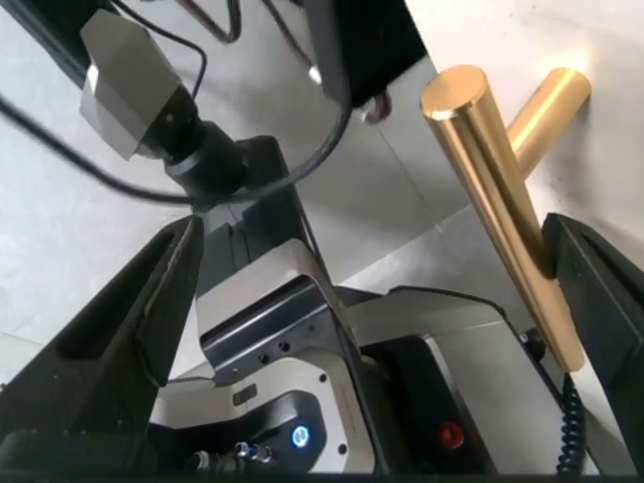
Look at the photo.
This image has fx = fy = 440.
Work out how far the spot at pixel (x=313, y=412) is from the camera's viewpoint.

about 376 mm

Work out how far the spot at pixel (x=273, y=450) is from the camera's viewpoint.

about 391 mm

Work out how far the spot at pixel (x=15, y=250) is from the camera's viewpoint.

about 668 mm

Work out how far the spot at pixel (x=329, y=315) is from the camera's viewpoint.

about 433 mm

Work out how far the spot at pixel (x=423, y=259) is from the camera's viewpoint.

about 937 mm

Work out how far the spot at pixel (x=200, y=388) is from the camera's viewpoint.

about 424 mm

